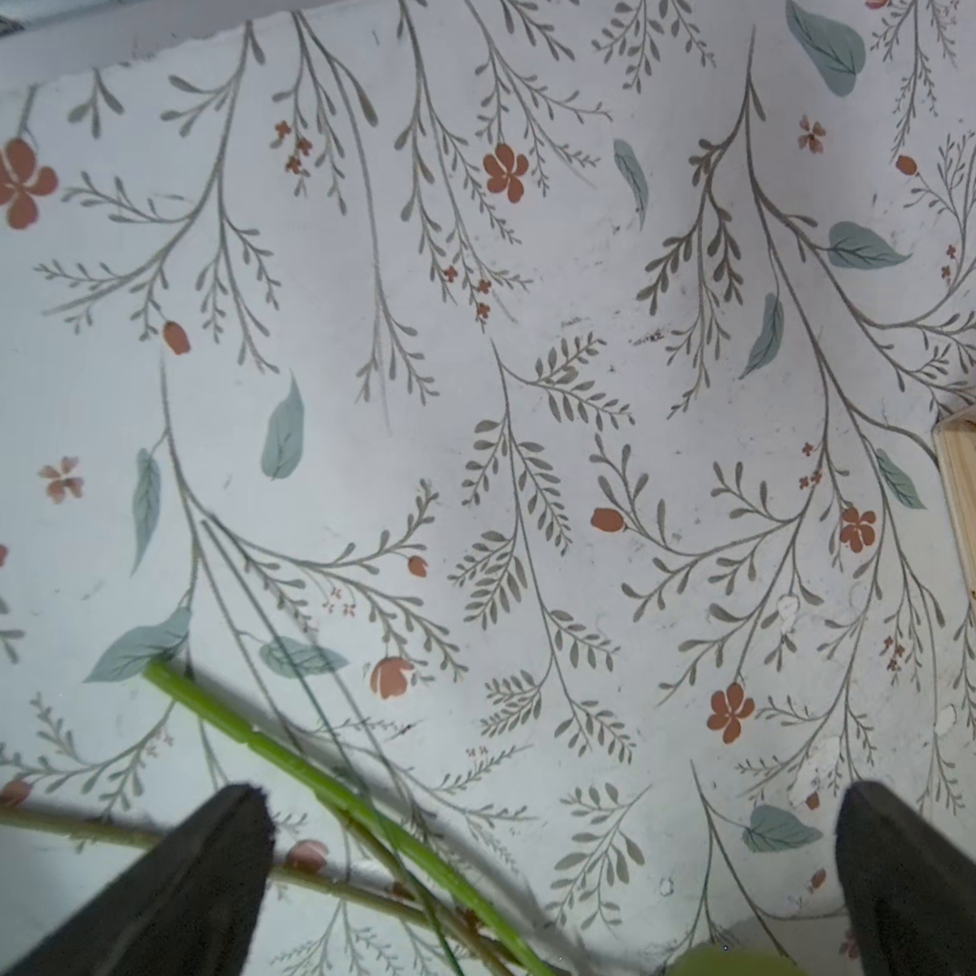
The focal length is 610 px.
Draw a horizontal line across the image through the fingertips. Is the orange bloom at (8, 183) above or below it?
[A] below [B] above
B

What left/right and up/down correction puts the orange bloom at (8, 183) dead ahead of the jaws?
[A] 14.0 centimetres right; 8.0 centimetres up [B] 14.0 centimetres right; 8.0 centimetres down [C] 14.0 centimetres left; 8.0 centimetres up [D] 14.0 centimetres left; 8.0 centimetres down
C

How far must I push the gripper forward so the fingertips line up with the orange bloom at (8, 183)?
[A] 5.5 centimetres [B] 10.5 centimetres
B

